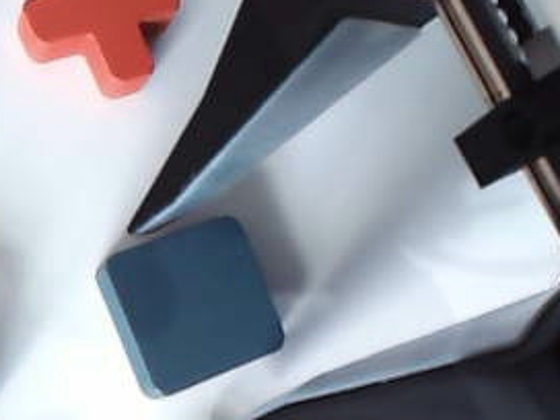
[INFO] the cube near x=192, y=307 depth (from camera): 0.22 metres
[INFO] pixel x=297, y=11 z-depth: 0.15 metres
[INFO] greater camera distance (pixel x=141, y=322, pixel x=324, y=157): pixel x=324, y=157
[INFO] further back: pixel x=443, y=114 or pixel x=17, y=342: pixel x=443, y=114
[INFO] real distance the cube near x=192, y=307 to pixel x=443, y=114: 0.10 metres
